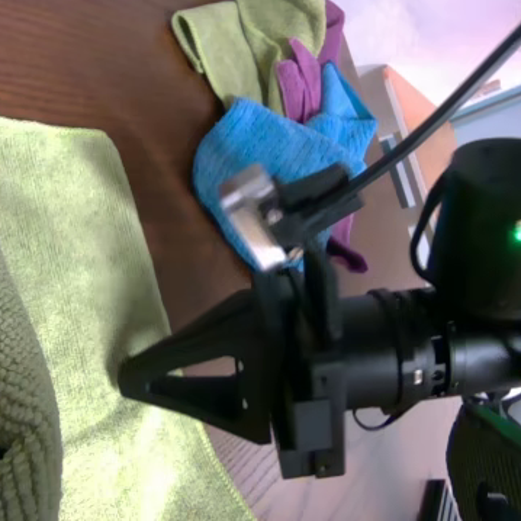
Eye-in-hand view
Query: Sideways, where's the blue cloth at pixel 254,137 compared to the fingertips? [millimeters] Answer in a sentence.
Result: The TCP must translate sideways to align with the blue cloth at pixel 254,137, by 15 millimeters right.
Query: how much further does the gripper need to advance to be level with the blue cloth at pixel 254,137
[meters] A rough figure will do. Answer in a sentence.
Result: Depth-wise, along the approach, the blue cloth at pixel 254,137 lies in front of the fingers by 0.35 meters.
